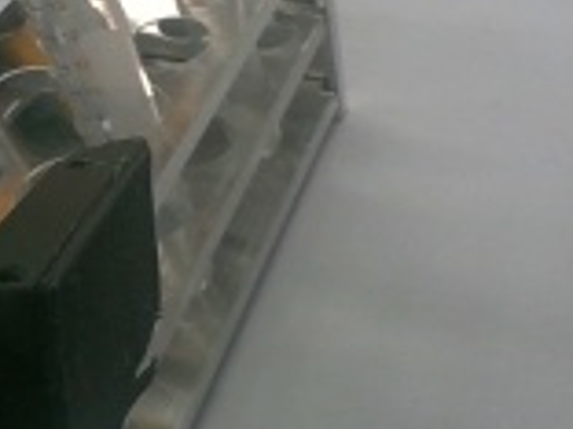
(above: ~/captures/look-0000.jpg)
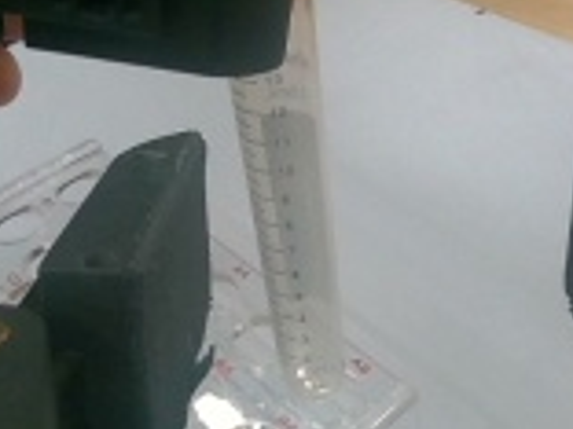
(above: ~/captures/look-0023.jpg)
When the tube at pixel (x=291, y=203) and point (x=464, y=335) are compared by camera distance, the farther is point (x=464, y=335).
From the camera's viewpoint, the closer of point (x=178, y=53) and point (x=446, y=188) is point (x=178, y=53).
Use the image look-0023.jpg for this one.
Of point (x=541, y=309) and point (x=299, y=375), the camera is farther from point (x=541, y=309).
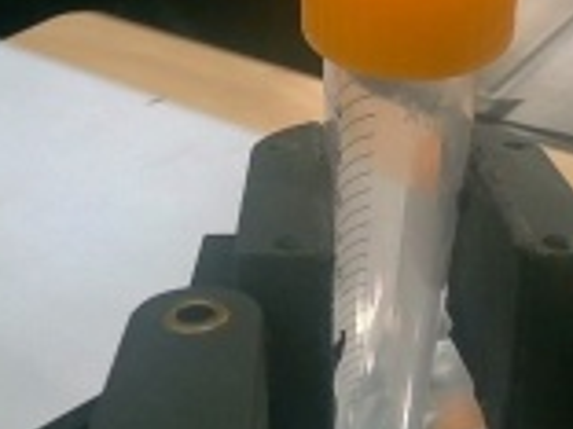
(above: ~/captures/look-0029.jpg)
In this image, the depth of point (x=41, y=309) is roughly 35.2 cm.
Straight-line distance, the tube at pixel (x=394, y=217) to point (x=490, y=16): 2.4 cm.
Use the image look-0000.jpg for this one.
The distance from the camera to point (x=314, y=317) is 21.5 cm.
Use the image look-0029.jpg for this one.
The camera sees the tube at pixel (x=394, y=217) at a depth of 8.4 cm.
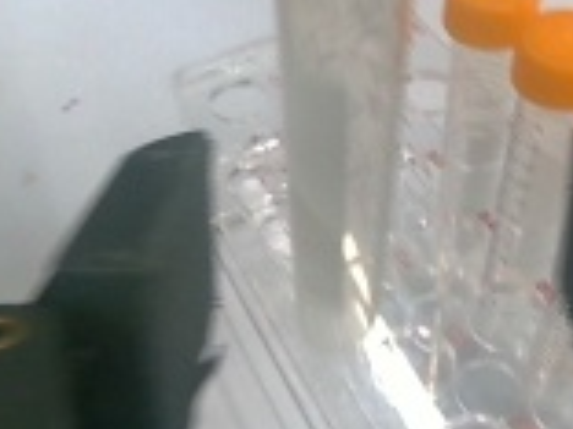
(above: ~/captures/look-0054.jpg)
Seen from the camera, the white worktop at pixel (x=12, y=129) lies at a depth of 32.9 cm.
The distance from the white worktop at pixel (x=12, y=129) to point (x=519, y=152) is 22.3 cm.
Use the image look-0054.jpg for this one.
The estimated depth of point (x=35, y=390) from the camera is 6.8 cm.
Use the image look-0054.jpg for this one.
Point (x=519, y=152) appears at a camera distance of 17.8 cm.
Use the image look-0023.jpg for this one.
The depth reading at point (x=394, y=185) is 35.7 cm.
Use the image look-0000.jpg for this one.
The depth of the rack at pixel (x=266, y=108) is 21.1 cm.
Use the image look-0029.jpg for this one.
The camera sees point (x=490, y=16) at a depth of 6.8 cm.
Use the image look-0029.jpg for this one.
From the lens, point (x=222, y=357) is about 6.6 cm away.
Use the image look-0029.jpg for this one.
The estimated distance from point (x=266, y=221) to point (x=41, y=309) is 29.5 cm.
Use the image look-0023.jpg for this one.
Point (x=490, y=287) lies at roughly 30.5 cm from the camera.
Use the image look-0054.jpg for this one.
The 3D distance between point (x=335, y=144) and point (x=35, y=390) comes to 5.0 cm.
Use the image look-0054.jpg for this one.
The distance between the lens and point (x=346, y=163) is 10.4 cm.
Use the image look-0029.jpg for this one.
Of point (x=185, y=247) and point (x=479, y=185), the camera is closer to point (x=479, y=185).
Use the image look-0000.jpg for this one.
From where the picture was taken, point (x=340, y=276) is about 22.3 cm away.
